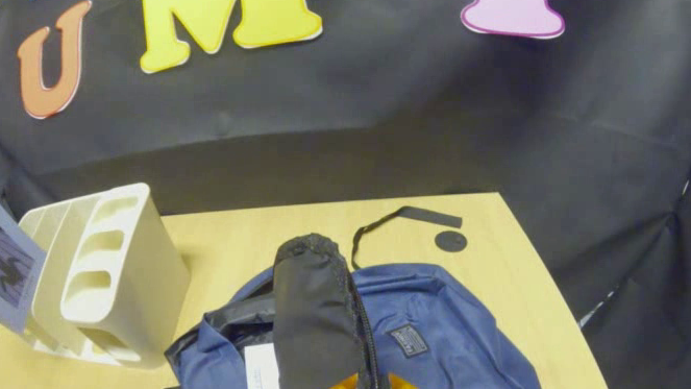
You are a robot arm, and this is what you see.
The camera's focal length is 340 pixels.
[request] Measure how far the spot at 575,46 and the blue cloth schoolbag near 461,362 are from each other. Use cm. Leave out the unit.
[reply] 57
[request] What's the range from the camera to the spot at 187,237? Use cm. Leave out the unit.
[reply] 67
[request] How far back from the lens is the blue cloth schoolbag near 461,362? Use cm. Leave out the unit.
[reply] 31
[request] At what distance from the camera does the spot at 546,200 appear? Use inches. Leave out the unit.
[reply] 24
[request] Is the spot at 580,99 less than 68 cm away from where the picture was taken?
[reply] Yes
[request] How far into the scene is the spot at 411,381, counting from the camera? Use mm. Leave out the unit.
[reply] 299
